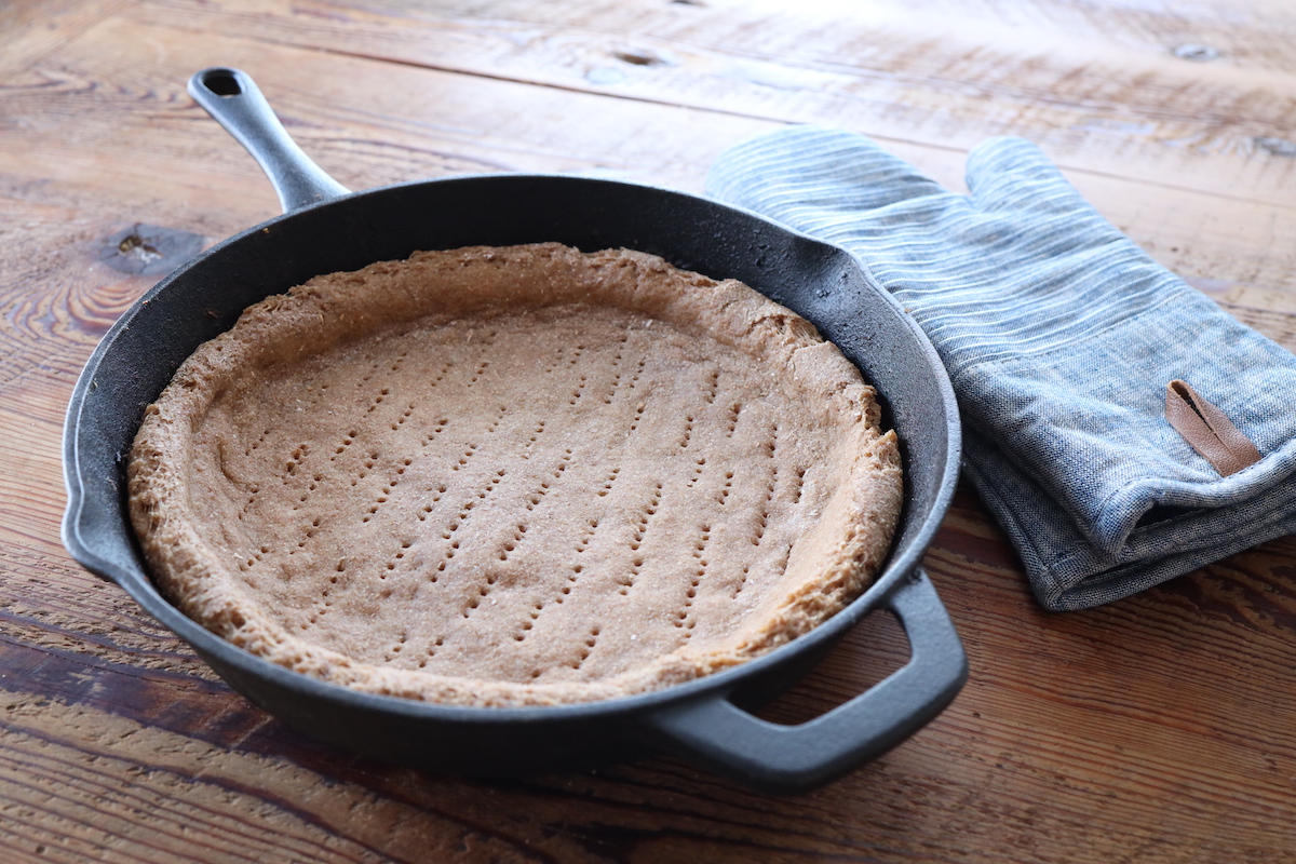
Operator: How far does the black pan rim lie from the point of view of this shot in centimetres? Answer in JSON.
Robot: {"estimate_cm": 38}
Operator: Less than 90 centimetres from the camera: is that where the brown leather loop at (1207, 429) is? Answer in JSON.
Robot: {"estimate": true}
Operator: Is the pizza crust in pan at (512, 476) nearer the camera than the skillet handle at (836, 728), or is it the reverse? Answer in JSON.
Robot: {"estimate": "skillet handle"}
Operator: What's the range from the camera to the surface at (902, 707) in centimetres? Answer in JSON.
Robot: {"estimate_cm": 38}
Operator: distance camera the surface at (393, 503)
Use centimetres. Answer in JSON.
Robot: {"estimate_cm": 52}
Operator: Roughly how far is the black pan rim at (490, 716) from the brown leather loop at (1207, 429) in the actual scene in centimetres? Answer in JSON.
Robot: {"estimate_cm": 30}
